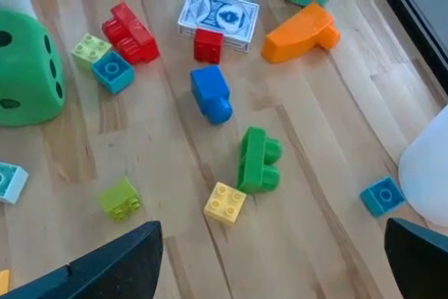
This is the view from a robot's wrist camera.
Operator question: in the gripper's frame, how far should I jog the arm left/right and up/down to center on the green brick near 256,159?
left: 7 mm, down: 40 mm
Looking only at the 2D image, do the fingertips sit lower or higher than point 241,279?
higher
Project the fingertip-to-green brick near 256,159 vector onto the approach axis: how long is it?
approximately 225 mm
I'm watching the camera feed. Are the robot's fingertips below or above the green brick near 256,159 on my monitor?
below
